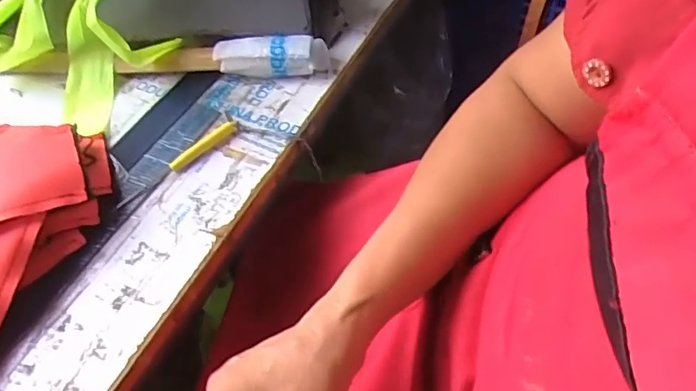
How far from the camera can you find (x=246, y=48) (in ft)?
1.806

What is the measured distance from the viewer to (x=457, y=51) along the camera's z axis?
0.863m

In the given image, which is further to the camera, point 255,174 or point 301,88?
point 301,88

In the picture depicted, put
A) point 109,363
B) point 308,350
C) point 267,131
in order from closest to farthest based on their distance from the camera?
point 308,350 < point 109,363 < point 267,131

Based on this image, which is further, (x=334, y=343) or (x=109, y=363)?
(x=109, y=363)

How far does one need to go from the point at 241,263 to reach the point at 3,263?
0.243 meters

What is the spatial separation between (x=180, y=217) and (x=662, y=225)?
1.233 ft

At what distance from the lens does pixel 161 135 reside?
0.517 meters

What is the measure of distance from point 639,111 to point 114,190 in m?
0.426

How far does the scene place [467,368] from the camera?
1.020 ft

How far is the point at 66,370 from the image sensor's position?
0.379m

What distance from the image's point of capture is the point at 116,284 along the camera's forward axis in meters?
0.421

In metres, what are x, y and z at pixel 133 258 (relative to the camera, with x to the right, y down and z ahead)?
(-0.180, 0.053, 0.435)

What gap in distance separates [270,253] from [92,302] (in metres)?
0.195

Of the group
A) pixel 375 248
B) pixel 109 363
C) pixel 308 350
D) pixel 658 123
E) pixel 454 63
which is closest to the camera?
pixel 658 123

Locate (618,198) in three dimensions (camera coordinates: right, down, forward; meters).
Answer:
(0.114, 0.001, 0.217)

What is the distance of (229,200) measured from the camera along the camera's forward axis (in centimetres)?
46.7

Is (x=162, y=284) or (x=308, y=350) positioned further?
(x=162, y=284)

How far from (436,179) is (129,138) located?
33.7 cm

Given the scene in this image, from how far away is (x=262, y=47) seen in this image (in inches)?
21.61

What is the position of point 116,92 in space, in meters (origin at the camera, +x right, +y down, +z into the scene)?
(-0.251, -0.112, 0.562)

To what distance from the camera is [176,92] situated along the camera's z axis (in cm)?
55.5

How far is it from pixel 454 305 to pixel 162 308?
0.224 metres
